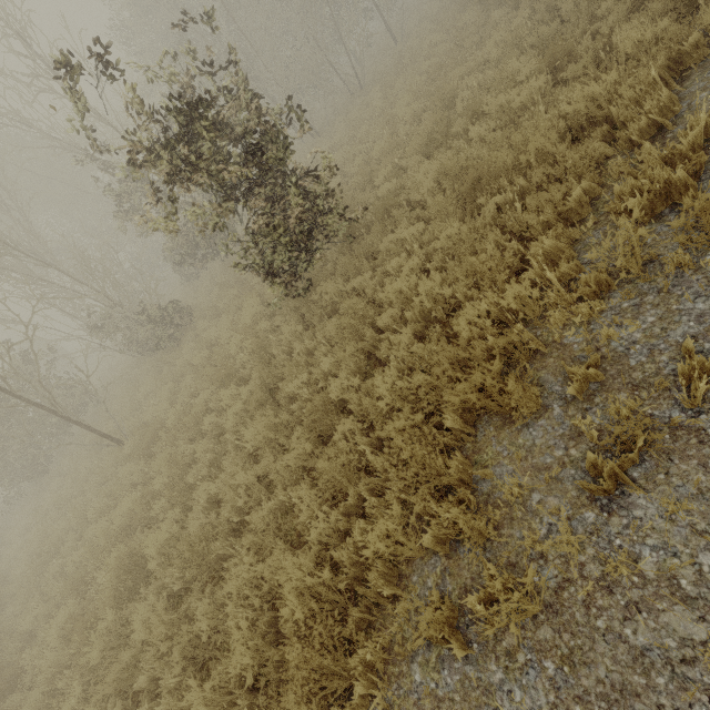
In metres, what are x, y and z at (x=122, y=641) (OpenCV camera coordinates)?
(-3.54, 4.36, 5.40)

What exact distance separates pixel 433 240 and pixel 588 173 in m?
2.42

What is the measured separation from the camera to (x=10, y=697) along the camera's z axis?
241 inches

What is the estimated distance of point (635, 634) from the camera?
6.97 feet

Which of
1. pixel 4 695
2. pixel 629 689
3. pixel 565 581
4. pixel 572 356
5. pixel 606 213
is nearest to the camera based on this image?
pixel 629 689

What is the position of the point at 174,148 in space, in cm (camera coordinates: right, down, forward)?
(-244, -280, 480)

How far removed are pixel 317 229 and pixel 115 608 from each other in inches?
303

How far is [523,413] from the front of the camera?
3178mm

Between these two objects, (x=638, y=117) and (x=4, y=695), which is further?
(x=4, y=695)

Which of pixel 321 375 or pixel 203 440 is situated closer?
pixel 321 375

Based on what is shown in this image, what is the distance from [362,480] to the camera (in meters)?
4.14

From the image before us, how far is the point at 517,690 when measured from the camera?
232 centimetres

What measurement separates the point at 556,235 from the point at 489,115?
14.8 feet

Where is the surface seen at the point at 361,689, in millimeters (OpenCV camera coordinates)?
(48, 2639, 2801)

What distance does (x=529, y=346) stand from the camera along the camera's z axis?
350 cm

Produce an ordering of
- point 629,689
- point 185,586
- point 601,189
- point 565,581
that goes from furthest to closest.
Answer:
point 185,586 > point 601,189 > point 565,581 > point 629,689

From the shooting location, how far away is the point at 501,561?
9.07 feet

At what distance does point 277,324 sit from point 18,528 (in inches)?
562

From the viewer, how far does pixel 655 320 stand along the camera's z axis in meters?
3.05

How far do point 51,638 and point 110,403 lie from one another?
10.8m

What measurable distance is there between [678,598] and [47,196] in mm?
34091

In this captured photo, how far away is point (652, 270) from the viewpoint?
130 inches

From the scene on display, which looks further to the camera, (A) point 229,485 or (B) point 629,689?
(A) point 229,485
